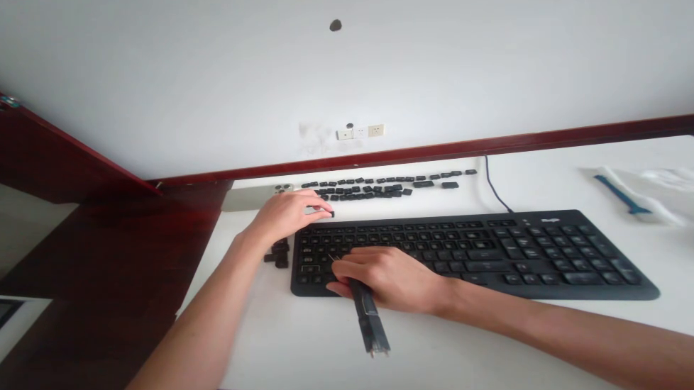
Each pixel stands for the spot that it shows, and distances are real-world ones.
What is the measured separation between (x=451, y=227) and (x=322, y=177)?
0.886 ft

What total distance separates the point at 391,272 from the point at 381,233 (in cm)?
10.8

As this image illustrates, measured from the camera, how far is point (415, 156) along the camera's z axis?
1493 mm

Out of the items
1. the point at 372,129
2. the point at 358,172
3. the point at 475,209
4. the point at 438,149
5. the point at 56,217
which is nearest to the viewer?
the point at 475,209

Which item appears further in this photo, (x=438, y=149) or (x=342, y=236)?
(x=438, y=149)

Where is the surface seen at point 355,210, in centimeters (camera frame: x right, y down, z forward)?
(1.2, 3.7, 41.0)

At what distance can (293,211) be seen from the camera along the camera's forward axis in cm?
32.3

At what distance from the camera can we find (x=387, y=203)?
16.60 inches

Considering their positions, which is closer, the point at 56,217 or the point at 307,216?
the point at 307,216

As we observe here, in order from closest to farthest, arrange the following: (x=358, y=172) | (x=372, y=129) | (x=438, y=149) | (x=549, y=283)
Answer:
(x=549, y=283), (x=358, y=172), (x=372, y=129), (x=438, y=149)

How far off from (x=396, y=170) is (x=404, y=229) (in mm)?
179

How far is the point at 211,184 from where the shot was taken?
1503 mm

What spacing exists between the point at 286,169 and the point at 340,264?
141.3 centimetres

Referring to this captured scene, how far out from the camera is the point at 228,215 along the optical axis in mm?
444

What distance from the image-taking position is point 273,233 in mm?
307

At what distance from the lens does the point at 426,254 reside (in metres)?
0.340

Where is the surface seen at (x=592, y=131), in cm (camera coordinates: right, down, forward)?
(132.9, -46.7, 142.9)

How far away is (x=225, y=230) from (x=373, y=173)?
0.346 m

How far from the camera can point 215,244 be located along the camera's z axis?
0.396 metres

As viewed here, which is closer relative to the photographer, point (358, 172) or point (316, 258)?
point (316, 258)

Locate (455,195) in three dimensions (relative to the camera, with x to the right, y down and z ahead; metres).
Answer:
(0.189, 0.000, 0.429)

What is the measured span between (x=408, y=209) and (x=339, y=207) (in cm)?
12.1

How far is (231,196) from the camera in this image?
467 millimetres
